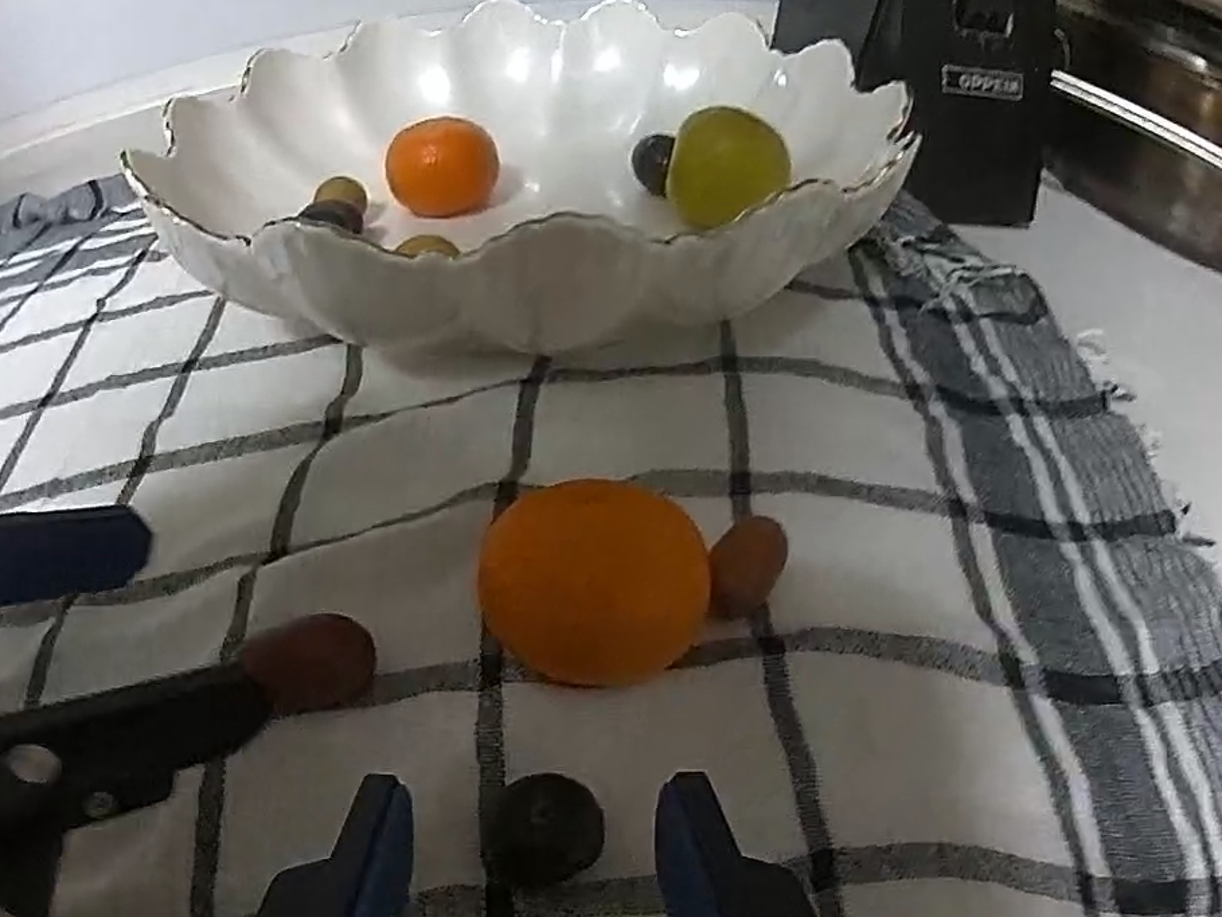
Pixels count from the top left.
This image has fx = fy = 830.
Moving sideways at a steady speed, the checked cloth at [992, 667] would exit the picture quickest by heading which way, right or left?
=> right
If the black knife block at [967, 23] and the green fruit at [731, 166] exchange spots in this image, where does the green fruit at [731, 166] sit relative to the black knife block at [967, 23], left or right?
=> right
